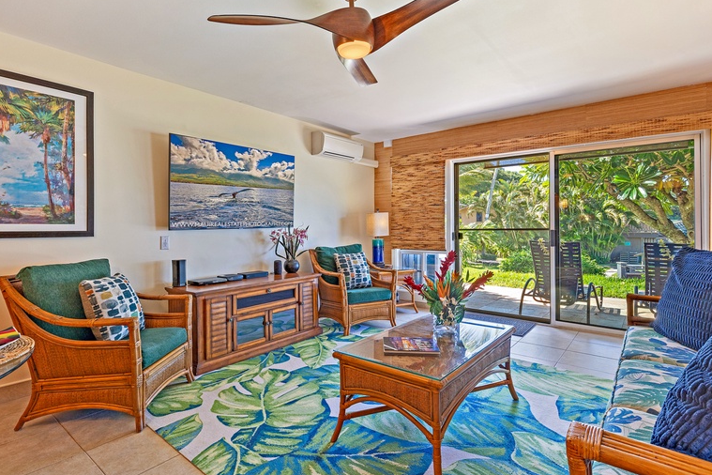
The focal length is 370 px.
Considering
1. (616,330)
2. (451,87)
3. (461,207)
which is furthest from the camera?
(461,207)

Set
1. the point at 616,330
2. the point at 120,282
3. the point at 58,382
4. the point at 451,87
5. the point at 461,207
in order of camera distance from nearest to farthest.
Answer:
the point at 58,382
the point at 120,282
the point at 451,87
the point at 616,330
the point at 461,207

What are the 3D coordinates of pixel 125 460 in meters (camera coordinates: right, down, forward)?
(-1.16, 1.12, 1.89)

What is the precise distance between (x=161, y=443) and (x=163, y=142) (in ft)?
8.02

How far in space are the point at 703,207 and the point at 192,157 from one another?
4749 millimetres

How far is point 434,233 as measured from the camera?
5.10m

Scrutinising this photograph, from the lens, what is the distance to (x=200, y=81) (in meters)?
3.26

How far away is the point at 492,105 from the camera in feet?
12.8

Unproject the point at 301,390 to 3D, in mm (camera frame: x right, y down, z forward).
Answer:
(-389, 1089, 2671)

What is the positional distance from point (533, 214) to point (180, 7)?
408 centimetres

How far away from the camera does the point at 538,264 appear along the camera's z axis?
176 inches

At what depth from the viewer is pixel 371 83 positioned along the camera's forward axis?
8.16 ft

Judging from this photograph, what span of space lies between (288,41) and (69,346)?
233 centimetres

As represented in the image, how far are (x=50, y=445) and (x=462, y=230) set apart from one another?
4.50 metres

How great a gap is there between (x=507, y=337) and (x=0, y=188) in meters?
3.49

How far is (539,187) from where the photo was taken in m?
4.41

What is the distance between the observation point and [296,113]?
13.8ft

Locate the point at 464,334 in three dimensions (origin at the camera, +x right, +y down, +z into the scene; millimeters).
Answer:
(689, 613, 2382)

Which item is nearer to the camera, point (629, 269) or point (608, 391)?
point (608, 391)

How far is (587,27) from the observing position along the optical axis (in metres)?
2.35

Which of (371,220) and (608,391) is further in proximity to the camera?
(371,220)

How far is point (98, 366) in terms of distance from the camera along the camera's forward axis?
7.05ft

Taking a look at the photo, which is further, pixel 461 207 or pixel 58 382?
pixel 461 207
